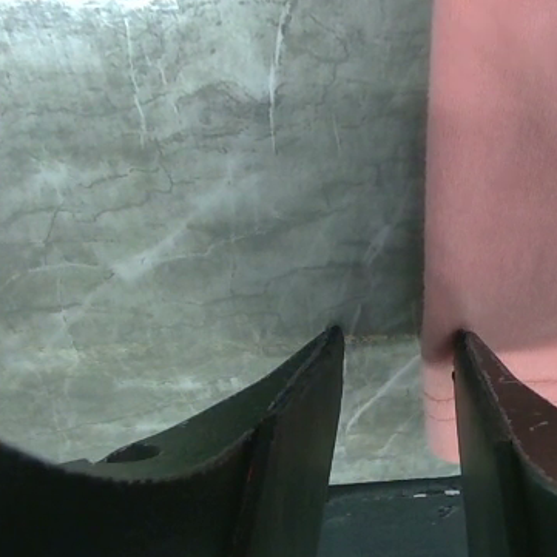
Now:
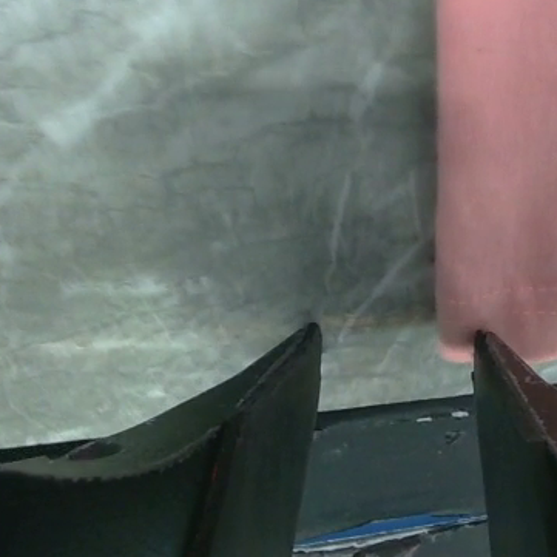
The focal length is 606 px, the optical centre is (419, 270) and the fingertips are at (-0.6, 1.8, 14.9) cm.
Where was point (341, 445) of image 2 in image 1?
[345, 514]
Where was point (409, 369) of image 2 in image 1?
[408, 453]
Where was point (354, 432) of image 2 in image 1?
[356, 504]
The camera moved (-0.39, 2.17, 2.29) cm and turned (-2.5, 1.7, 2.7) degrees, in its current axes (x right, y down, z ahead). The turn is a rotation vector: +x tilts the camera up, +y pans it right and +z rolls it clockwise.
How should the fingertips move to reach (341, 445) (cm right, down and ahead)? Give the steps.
In image 1: (345, 514)
Lens distortion: small
Corrected for the turn = (345, 514) rotated by (2.5, -1.7, -2.7) degrees = (339, 488)
Shift in y = 488 - 445 = 43 px
Pixels from centre = 488 - 270 = 218 px
Depth = (focal length * move down - pixels from centre * move ahead) / shift = (606 * 2.17 - 218 * 2.29) / 43 = (1315.02 - 499.22) / 43 = 815.8 / 43 = 19.0 cm
Right of the camera = (x - centre x) * depth / focal length = (341 - 419) * 19.0 / 606 = -2.4 cm
Down from the camera = (y - centre y) * depth / focal length = (445 - 270) * 19.0 / 606 = 5.5 cm
Offset = (right, down, depth) - fingertips = (-2.4, 5.5, 19.0) - (-0.6, 1.8, 14.9) = (-1.8, 3.7, 4.1) cm
Between the fingers? no
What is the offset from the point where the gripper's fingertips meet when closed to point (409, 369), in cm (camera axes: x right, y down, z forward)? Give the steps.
In image 1: (408, 453)
Lens distortion: small
Corrected for the turn = (408, 453) rotated by (2.5, -1.7, -2.7) degrees = (398, 425)
Shift in y = 425 - 369 = 56 px
Pixels from centre = 425 - 270 = 155 px
Depth = (focal length * move down - pixels from centre * move ahead) / shift = (606 * 2.17 - 155 * 2.29) / 56 = (1315.02 - 354.95) / 56 = 960.07 / 56 = 17.1 cm
Right of the camera = (x - centre x) * depth / focal length = (409 - 419) * 17.1 / 606 = -0.3 cm
Down from the camera = (y - centre y) * depth / focal length = (369 - 270) * 17.1 / 606 = 2.8 cm
Offset = (right, down, depth) - fingertips = (-0.3, 2.8, 17.1) - (-0.6, 1.8, 14.9) = (0.3, 1.0, 2.2) cm
Between the fingers? no
